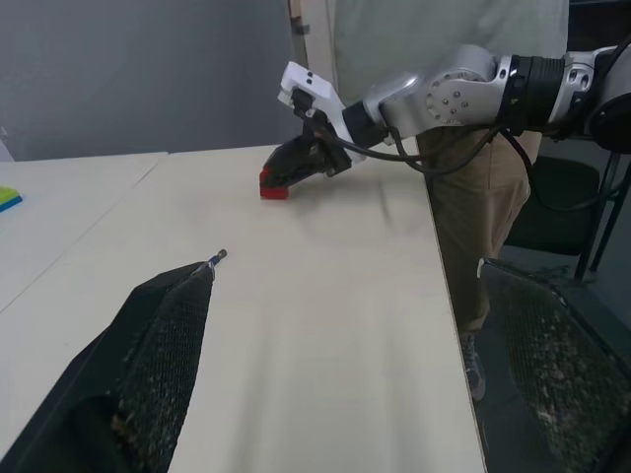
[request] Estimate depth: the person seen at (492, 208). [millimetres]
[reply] Depth: 732 millimetres.
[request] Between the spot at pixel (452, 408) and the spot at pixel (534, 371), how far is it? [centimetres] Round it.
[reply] They're about 16 centimetres apart.
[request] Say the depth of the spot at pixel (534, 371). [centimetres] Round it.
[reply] The camera is 8 centimetres from the spot at pixel (534, 371).
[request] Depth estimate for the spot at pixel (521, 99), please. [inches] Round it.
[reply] It's 12 inches away.
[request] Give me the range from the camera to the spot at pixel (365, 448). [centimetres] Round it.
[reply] Its depth is about 21 centimetres.
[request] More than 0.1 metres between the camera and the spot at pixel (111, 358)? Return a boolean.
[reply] false
